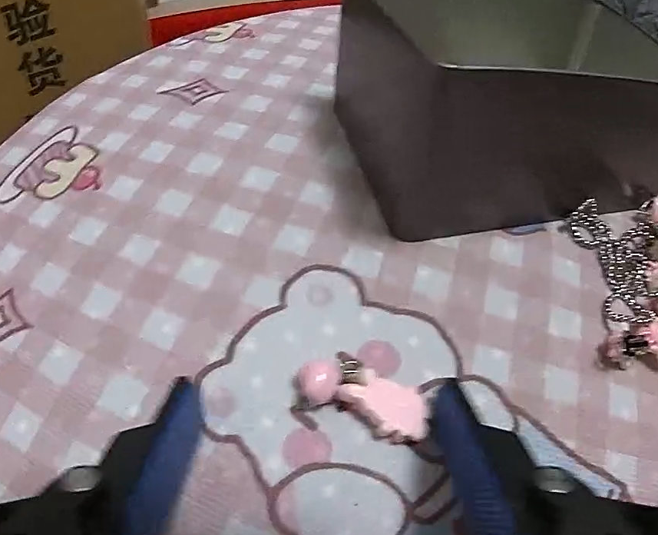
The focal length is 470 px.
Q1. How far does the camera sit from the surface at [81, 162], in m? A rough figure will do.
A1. 0.18 metres

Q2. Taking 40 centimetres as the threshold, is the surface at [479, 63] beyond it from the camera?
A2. no

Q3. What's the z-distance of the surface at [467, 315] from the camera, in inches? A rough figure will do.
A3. 6 inches

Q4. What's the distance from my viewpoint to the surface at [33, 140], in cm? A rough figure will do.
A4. 19 centimetres

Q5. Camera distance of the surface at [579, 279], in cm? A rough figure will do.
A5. 16 centimetres

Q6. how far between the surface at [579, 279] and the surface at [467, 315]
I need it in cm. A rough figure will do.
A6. 5 centimetres

